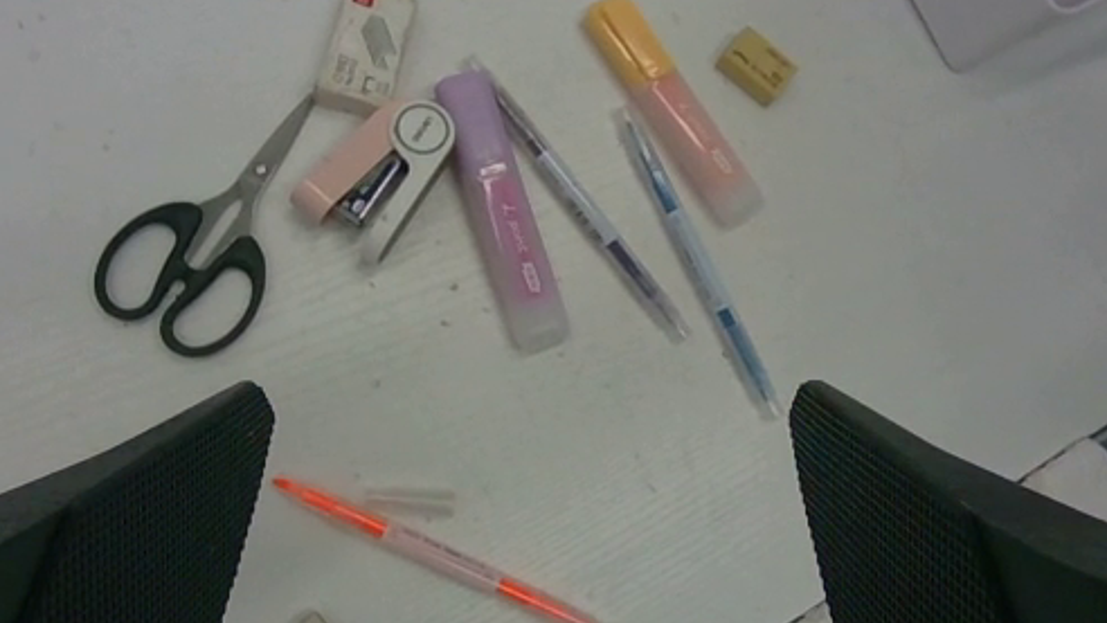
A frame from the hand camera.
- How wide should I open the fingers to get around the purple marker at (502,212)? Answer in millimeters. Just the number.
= 25
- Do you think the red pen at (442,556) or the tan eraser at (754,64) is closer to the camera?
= red pen
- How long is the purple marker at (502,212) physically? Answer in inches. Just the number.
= 4.7
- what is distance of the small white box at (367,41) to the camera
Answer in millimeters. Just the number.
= 356
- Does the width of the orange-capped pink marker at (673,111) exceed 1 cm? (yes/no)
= Yes.
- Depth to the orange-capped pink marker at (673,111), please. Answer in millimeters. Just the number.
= 392
